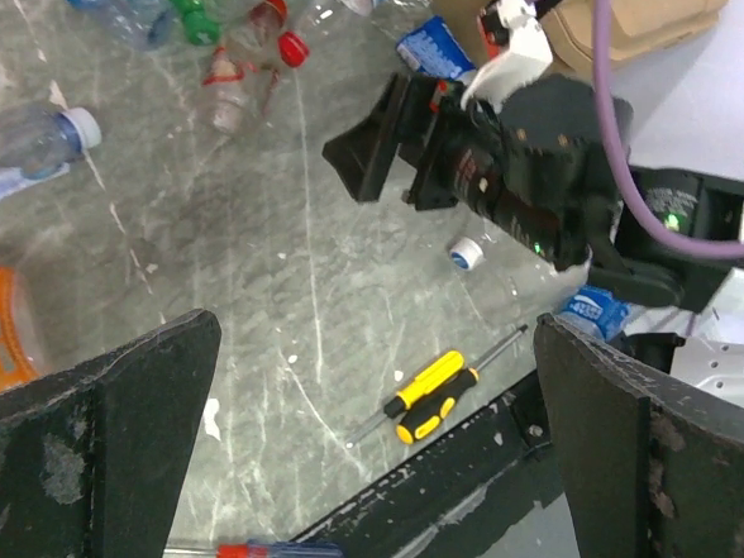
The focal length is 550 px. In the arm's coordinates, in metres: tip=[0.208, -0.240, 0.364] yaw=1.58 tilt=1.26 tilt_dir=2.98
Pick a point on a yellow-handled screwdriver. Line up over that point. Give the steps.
Yellow-handled screwdriver: pixel (427, 415)
Going straight down, the gripper lands at: (185, 398)
Offset right in the image: about 0.208 m
Offset up in the image: about -0.008 m
Image right, in the arm's axes = (cos(yaw), sin(yaw)) = (cos(1.58), sin(1.58)) = (-0.009, 1.000)
Image up, in the arm's axes = (-sin(yaw), cos(yaw)) = (-1.000, -0.009)
Move = offset right * image right + offset up * image up = 0.208 * (-0.009, 1.000) + (-0.008) * (-1.000, -0.009) = (0.006, 0.208) m
New position = tip + move = (0.208, -0.240) + (0.006, 0.208) = (0.214, -0.032) m
Length of the move = sqrt(0.006^2 + 0.208^2) = 0.208 m
Lined up before the move (within 0.02 m)? 0.208 >= 0.02, so no
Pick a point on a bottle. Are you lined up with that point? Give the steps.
Bottle: pixel (17, 149)
Going straight down, the gripper lands at: (185, 398)
Offset right in the image: about -0.144 m
Offset up in the image: about 0.164 m
Image right, in the arm's axes = (cos(yaw), sin(yaw)) = (cos(1.58), sin(1.58)) = (-0.009, 1.000)
Image up, in the arm's axes = (-sin(yaw), cos(yaw)) = (-1.000, -0.009)
Move = offset right * image right + offset up * image up = -0.144 * (-0.009, 1.000) + 0.164 * (-1.000, -0.009) = (-0.163, -0.145) m
New position = tip + move = (0.208, -0.240) + (-0.163, -0.145) = (0.045, -0.385) m
Length of the move = sqrt((-0.163)^2 + (-0.145)^2) = 0.218 m
Lined up (within 0.02 m)? 0.218 >= 0.02, so no
